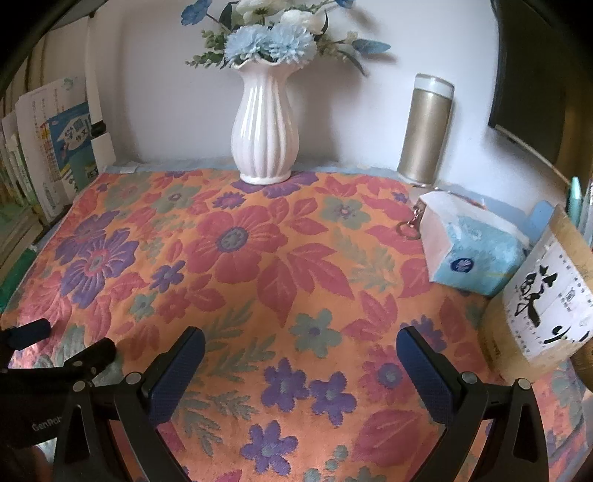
Along the optical axis, the gold flask at 427,130 is offset behind the white ribbed vase at 265,130 by 4.1 centimetres.
Going straight from the white ribbed vase at 265,130 to the surface at 328,378 covers 26.4 centimetres.
The camera depth at the surface at 260,350 is 13.8 centimetres.
Judging by eye, the tissue pack at 475,252 is 14.6 centimetres from the camera.
The segment joining the surface at 315,216 and the tissue pack at 475,252 has a length of 16.6 centimetres.
Judging by eye, the surface at 126,337 is 13.1 centimetres from the camera.
